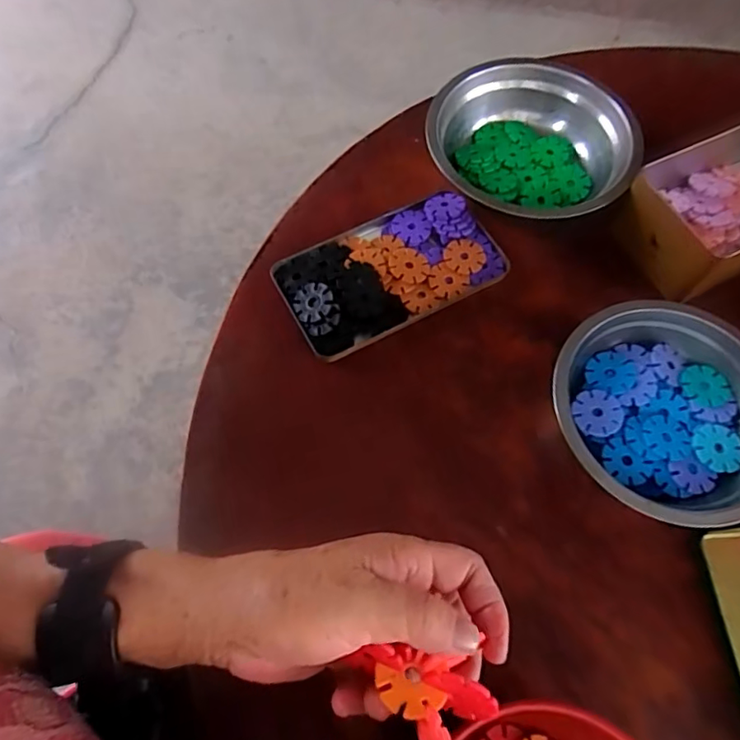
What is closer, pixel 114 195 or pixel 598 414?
pixel 598 414

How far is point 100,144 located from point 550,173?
1.107m

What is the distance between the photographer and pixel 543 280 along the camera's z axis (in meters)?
0.417

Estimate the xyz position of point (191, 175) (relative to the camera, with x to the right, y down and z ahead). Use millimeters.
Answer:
(-371, -405, 1114)

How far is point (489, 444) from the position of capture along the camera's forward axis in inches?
14.50

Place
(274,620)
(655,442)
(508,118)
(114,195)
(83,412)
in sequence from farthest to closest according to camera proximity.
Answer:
(114,195)
(83,412)
(508,118)
(655,442)
(274,620)

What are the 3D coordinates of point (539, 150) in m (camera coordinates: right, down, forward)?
(0.144, -0.186, 0.455)

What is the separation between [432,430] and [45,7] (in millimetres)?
1543

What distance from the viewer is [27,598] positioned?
0.232m

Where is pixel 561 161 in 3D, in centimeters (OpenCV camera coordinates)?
(16.0, -17.4, 44.9)

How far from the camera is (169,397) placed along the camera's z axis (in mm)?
938

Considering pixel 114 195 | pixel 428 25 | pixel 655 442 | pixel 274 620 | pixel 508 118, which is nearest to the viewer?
pixel 274 620

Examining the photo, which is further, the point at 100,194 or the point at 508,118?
the point at 100,194

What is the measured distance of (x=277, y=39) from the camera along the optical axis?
4.097 feet

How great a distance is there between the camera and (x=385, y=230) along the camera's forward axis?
43.1 centimetres

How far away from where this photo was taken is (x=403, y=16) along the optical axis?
1267 mm

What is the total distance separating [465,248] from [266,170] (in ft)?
2.651

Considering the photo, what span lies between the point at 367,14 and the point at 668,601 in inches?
53.88

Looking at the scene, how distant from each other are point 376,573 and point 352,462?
0.144 metres

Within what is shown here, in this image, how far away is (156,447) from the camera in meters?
0.897

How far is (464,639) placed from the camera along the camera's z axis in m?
0.220

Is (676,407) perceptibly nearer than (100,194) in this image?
Yes

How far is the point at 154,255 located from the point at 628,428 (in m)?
0.949
